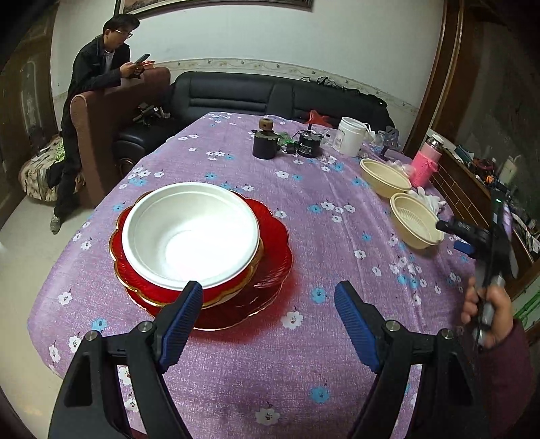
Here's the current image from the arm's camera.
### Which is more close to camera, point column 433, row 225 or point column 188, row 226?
Point column 188, row 226

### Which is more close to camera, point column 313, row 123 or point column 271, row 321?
Point column 271, row 321

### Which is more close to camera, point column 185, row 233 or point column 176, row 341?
Point column 176, row 341

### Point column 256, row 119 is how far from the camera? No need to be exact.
69 cm

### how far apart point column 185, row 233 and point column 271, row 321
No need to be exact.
14 cm

